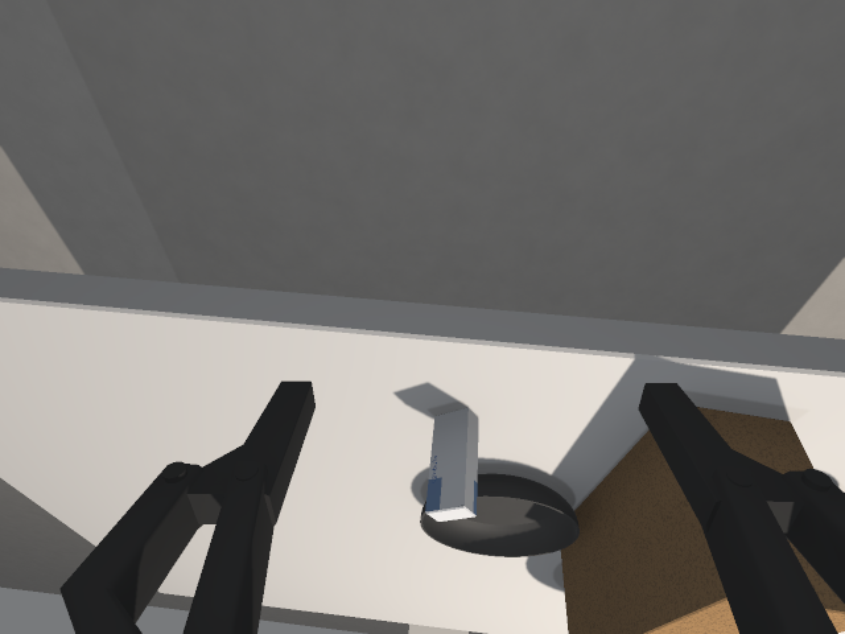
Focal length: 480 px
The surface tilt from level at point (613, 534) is 90°.
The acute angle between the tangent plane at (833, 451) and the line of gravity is 90°.
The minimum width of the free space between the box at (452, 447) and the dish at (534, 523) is 2.4in.
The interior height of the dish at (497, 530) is 0.9in.
